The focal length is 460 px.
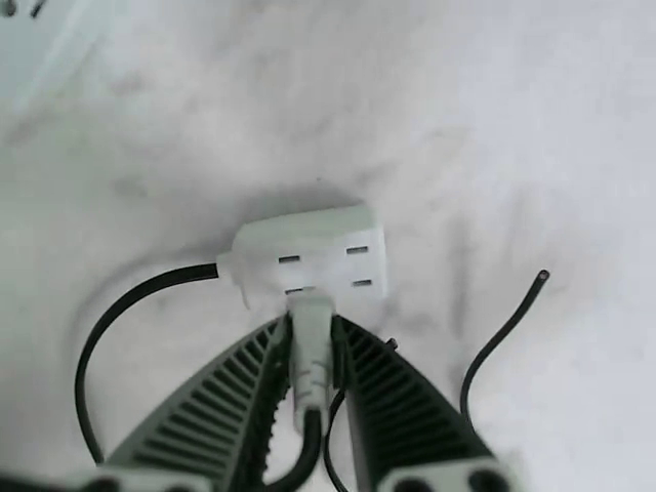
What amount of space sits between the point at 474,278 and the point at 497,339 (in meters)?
0.036

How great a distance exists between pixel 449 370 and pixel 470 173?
93 millimetres

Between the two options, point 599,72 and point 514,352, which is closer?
point 599,72

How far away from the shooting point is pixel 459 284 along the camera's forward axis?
197mm

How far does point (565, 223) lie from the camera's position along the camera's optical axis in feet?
0.629

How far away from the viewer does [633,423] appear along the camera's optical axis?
24.5 cm

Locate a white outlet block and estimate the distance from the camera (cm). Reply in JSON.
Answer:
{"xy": [328, 247], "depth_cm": 16.8}

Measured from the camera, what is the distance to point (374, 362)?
0.111m

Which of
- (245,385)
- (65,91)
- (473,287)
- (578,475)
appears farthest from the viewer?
(578,475)

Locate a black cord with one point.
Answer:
(110, 313)

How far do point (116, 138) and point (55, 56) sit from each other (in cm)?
2.9

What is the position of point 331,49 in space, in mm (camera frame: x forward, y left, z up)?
(154, -2, 64)

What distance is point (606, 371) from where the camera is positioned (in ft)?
0.745

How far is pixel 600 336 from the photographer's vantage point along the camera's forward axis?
0.715 ft

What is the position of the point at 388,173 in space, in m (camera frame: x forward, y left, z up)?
(0.173, -0.023, 0.026)

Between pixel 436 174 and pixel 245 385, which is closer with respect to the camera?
pixel 245 385

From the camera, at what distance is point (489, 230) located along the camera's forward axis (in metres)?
0.188

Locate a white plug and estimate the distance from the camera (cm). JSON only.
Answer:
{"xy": [310, 380], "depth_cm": 11.3}

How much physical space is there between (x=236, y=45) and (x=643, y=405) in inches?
10.23

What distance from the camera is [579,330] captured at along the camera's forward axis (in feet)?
0.705
